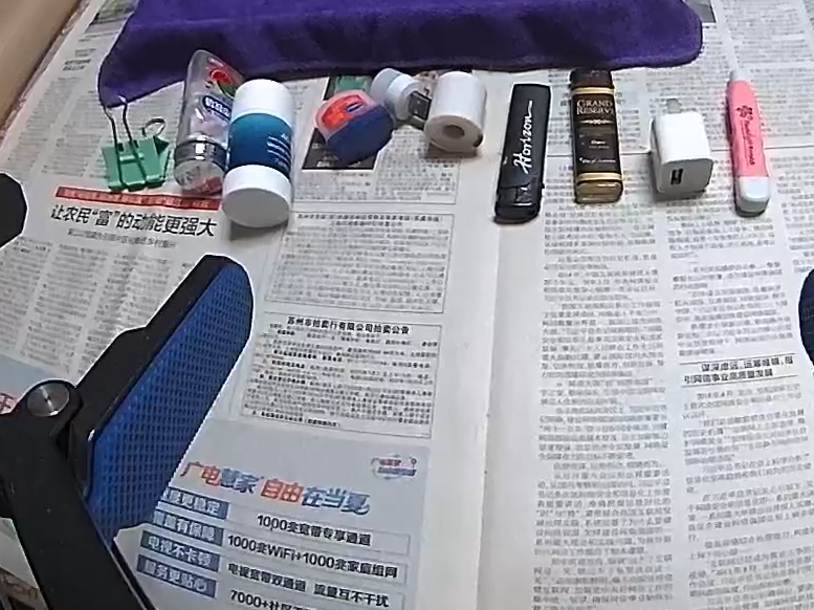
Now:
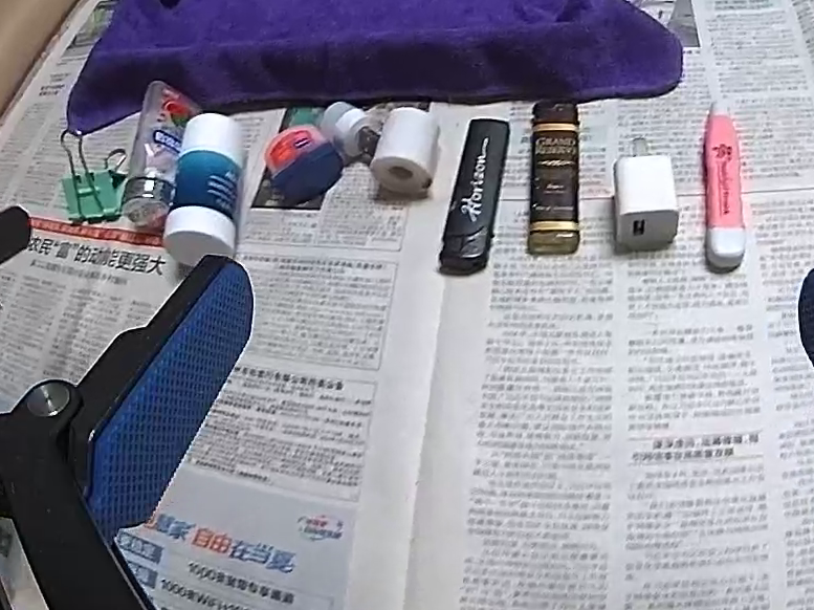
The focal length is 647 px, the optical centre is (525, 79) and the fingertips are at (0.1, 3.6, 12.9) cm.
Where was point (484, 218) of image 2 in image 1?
[534, 171]
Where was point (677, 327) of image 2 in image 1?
[714, 264]
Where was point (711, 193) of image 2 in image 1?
[736, 148]
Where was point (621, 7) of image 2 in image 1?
out of view
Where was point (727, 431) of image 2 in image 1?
[765, 354]
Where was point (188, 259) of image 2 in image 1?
[243, 218]
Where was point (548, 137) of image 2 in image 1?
[588, 99]
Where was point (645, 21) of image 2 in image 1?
out of view
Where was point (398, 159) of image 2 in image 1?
[453, 118]
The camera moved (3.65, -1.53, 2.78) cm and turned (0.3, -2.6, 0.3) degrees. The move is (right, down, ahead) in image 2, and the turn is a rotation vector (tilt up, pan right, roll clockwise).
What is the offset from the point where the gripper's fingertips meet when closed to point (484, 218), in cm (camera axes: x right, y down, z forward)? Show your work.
In image 1: (534, 171)
Lens distortion: small
Without the rotation = (534, 171) rotated by (-0.3, 2.6, -0.3) degrees = (564, 174)
Shift in x = 564 − 484 = 80 px
Pixels from centre = 564 − 525 = 39 px
Depth = (focal length × move right − pixels from centre × move ahead) ÷ shift = (647 × 3.65 − 39 × 2.78) ÷ 80 = (2361.55 − 108.42) ÷ 80 = 2253.13 ÷ 80 = 28.2 cm
Right of the camera ≈ -1.8 cm
Down from the camera ≈ 6.2 cm
From the fingertips = (right, down, depth) − fingertips = (-1.8, 6.2, 28.2) − (0.1, 3.6, 12.9) = (-1.9, 2.6, 15.3) cm
Between the fingers? no
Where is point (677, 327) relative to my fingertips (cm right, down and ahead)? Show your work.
In image 1: (714, 264)
Lens distortion: large, but it has little effect on this depth
Without the rotation = (714, 264) rotated by (-0.3, 2.6, -0.3) degrees = (748, 269)
Shift in x = 748 − 677 = 71 px
Pixels from centre = 748 − 525 = 223 px
Depth = (focal length × move right − pixels from centre × move ahead) ÷ shift = (647 × 3.65 − 223 × 2.78) ÷ 71 = (2361.55 − 619.94) ÷ 71 = 1741.61 ÷ 71 = 24.5 cm
Right of the camera ≈ 6.2 cm
Down from the camera ≈ 10.1 cm
From the fingertips = (right, down, depth) − fingertips = (6.2, 10.1, 24.5) − (0.1, 3.6, 12.9) = (6.1, 6.5, 11.6) cm
Between the fingers? no
